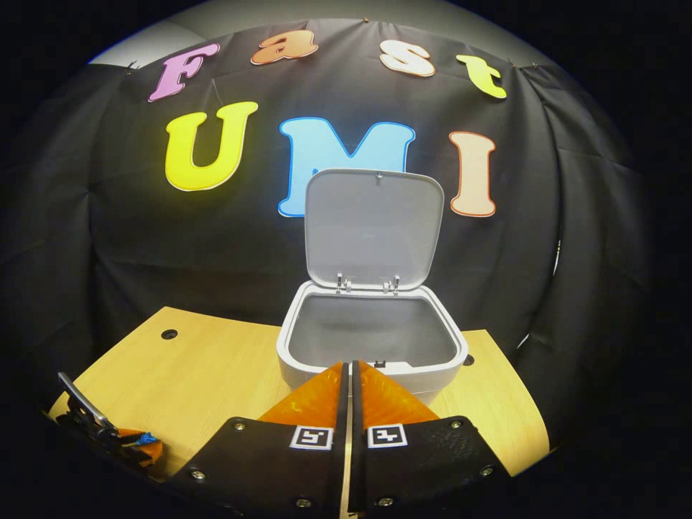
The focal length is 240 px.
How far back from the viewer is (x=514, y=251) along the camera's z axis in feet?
2.055

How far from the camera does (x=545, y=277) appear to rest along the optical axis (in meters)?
0.628

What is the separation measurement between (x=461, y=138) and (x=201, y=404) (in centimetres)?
98.0

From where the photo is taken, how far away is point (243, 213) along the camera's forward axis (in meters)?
0.542

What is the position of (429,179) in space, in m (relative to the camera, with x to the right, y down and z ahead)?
(0.109, -0.121, 0.274)

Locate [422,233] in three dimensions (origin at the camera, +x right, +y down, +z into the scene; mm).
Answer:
(108, -43, 309)

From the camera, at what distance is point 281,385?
40.0 centimetres

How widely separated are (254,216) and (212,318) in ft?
1.220

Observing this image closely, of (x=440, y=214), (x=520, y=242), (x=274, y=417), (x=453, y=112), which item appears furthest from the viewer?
(x=520, y=242)

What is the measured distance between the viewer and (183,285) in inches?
23.41

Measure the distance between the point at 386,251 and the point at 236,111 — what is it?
22.89 inches

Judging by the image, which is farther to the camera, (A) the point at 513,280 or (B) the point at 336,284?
(A) the point at 513,280

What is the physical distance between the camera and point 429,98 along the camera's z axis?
469 mm

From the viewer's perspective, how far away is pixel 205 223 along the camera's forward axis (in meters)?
0.539

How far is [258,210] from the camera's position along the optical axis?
1.784ft

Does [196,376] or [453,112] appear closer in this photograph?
[196,376]

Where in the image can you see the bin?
(370,357)

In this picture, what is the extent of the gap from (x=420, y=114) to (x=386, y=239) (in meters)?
0.481
